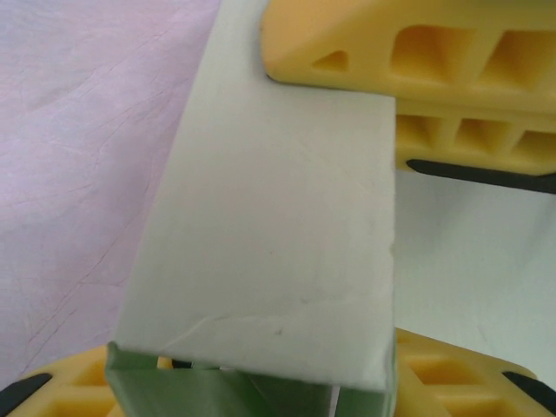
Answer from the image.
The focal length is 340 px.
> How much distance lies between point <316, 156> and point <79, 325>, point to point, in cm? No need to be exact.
14 cm
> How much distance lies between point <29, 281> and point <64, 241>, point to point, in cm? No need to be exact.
2 cm
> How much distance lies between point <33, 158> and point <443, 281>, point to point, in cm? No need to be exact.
23 cm
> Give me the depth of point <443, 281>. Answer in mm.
154 mm
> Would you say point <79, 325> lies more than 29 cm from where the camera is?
no
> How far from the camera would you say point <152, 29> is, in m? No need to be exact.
0.27 m
